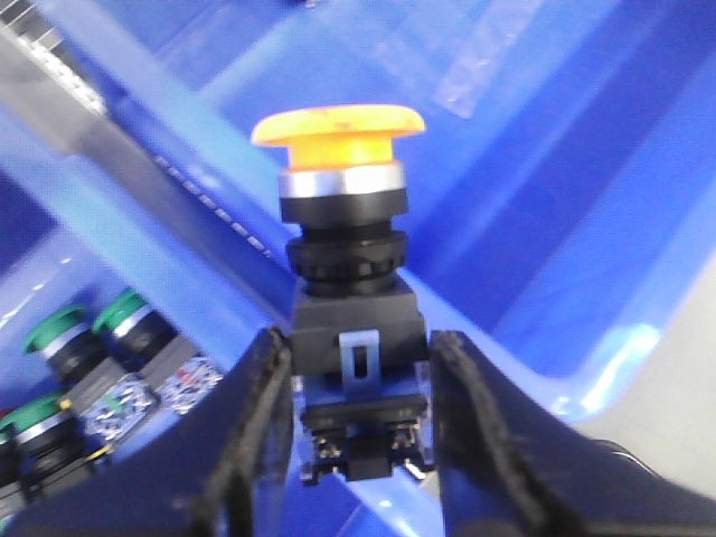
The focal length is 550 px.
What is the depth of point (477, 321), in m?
0.359
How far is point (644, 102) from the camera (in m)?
0.403
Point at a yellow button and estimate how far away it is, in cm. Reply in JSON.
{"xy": [331, 137], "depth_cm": 11.8}
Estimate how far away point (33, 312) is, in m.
0.335
